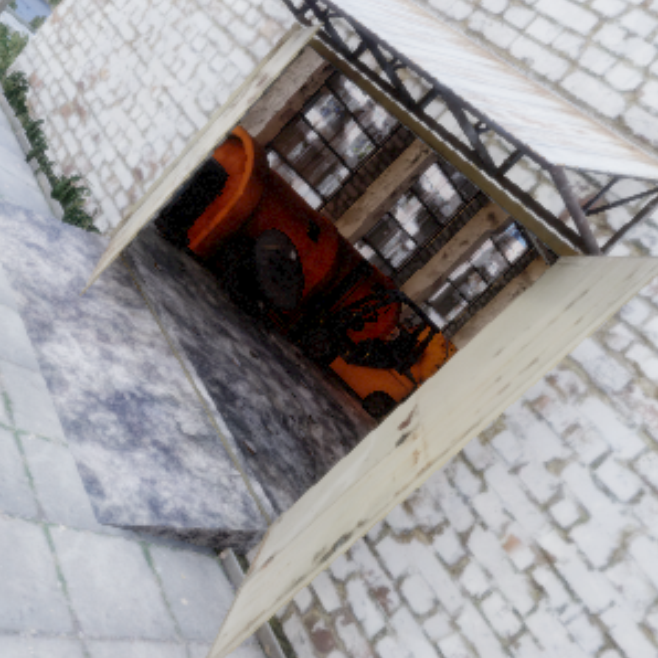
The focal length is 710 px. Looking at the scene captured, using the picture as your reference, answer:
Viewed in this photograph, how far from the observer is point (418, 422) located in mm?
5484

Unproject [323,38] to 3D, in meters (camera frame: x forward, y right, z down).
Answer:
(9.53, -0.08, -3.65)

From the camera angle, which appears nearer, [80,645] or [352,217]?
[80,645]

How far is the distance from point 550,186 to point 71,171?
819 centimetres

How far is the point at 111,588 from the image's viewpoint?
5.15 metres

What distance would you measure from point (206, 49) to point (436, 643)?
29.8ft

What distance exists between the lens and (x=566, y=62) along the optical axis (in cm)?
742

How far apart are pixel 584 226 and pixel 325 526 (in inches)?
126

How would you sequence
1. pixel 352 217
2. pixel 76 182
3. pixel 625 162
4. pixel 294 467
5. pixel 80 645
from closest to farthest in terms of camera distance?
pixel 80 645 < pixel 625 162 < pixel 294 467 < pixel 76 182 < pixel 352 217

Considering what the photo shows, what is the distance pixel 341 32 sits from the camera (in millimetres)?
9522

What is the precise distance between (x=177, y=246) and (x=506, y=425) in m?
8.81

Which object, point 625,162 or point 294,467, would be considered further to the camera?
point 294,467

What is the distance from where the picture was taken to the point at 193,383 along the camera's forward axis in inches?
337

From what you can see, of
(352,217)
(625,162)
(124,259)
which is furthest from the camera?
(352,217)

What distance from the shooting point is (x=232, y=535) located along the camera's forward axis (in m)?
6.77

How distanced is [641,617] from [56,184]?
1018 cm

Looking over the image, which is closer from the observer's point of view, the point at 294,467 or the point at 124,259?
the point at 294,467

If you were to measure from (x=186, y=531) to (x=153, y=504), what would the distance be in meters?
0.39

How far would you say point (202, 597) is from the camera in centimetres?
595

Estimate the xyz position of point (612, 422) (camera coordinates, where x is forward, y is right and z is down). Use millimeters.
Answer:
(5728, 2311, 793)

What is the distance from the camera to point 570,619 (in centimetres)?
528

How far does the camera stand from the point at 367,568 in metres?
6.34

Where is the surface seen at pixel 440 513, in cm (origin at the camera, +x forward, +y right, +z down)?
(619, 100, 168)
